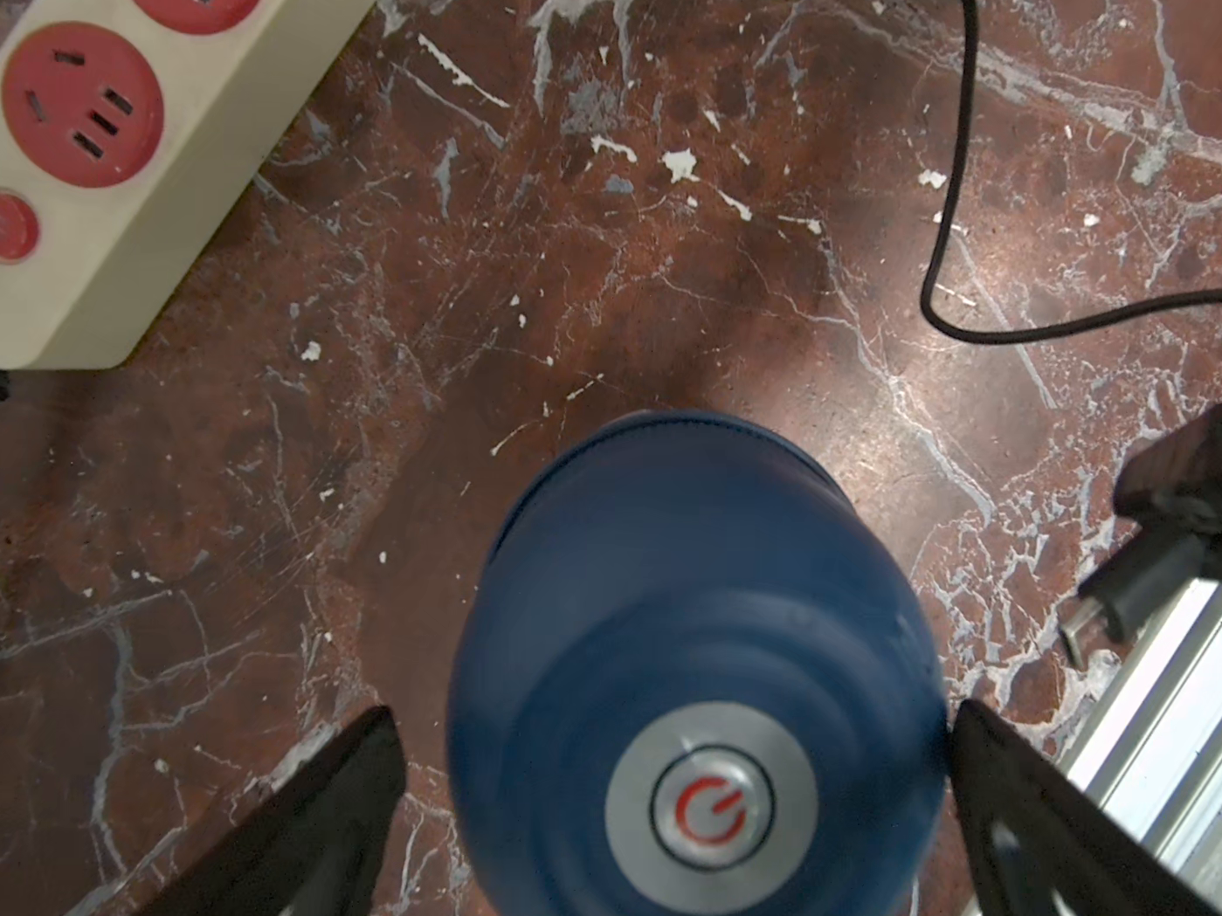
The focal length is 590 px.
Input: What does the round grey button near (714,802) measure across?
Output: 0.7 inches
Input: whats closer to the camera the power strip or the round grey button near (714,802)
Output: The round grey button
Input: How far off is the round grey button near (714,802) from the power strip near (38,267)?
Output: 7.8 inches
